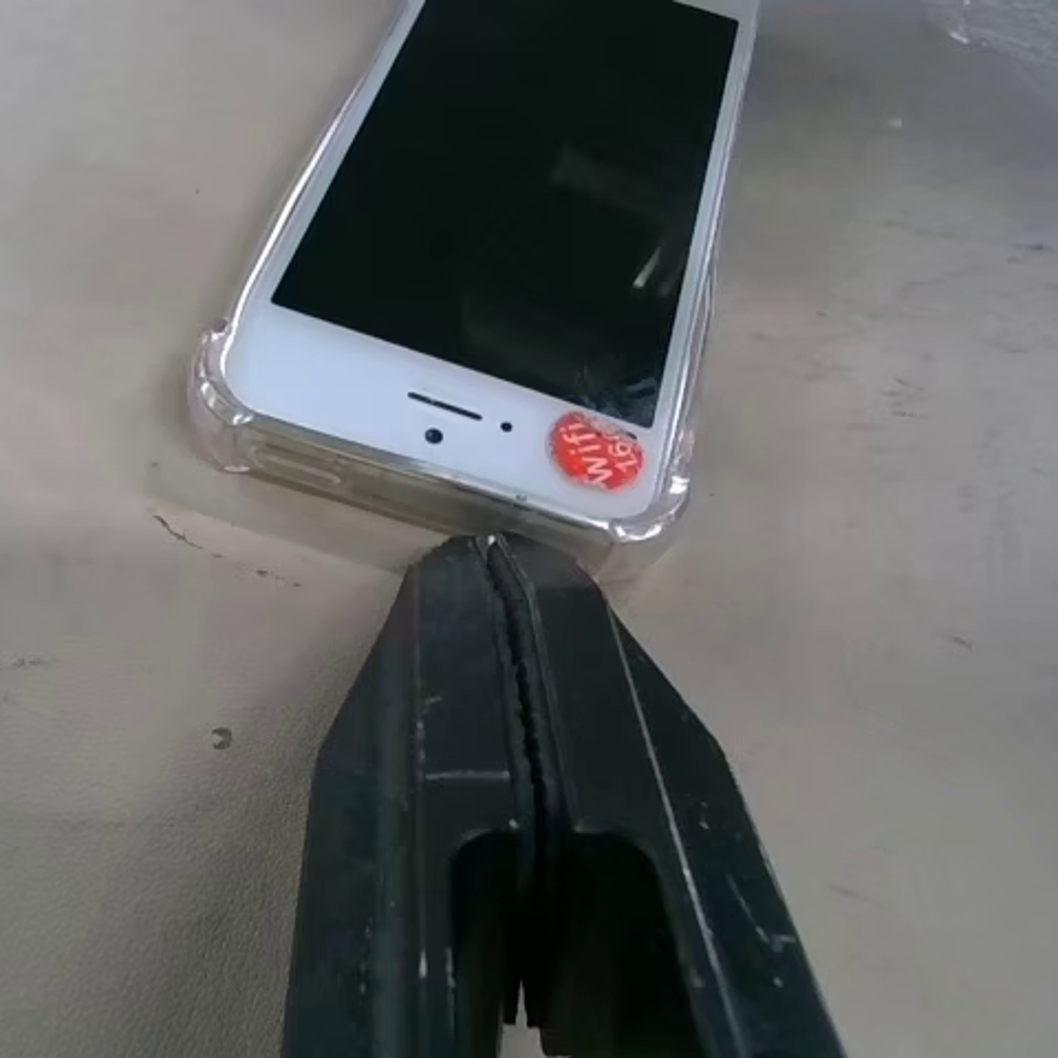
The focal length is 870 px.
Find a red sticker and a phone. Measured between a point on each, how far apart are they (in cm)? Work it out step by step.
Red sticker: pixel (596, 452), depth ≈ 10.1 cm
Phone: pixel (463, 331), depth ≈ 10.8 cm
Difference across the image ≈ 2.2 cm
Depth difference = 10.8 − 10.1 = 0.7 cm
Distance = √(difference across the image² + depth difference²) = √(2.2² + 0.7²) = 2.3 cm
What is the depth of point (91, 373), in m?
0.108
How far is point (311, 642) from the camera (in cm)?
9.3
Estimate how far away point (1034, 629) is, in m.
0.105
